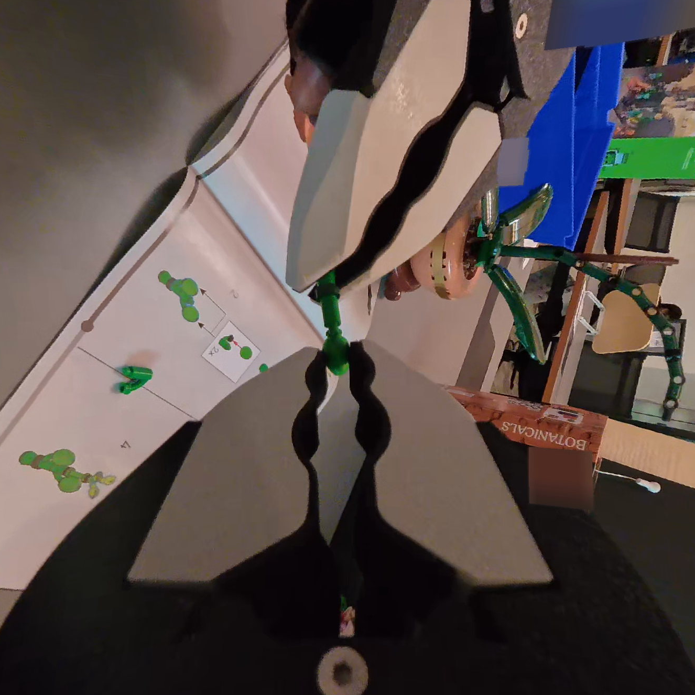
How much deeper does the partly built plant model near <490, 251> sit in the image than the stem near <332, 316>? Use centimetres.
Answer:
Around 17.3 cm.
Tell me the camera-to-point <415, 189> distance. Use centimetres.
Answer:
Around 14.6 cm.
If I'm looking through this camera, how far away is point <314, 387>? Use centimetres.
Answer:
Around 10.8 cm.
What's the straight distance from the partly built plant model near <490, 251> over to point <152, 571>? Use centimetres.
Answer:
Around 30.0 cm.
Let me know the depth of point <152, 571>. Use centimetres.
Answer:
Around 6.1 cm.
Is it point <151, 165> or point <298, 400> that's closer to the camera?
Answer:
Point <298, 400>.
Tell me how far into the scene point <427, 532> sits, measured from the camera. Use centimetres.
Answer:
Around 6.8 cm.
